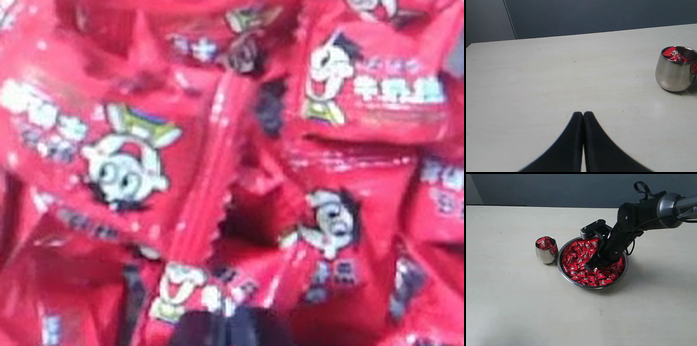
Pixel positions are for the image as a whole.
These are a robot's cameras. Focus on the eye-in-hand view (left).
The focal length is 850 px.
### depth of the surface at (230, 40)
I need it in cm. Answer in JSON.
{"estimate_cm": 13.7}

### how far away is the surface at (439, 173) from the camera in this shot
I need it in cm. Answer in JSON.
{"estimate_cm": 14.1}

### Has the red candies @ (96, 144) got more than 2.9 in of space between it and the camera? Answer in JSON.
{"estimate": true}

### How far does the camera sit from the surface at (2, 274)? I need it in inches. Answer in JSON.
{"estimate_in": 5.6}

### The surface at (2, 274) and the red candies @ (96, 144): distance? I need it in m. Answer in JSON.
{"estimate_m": 0.033}

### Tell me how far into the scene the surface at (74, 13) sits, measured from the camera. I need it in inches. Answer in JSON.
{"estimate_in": 5.6}

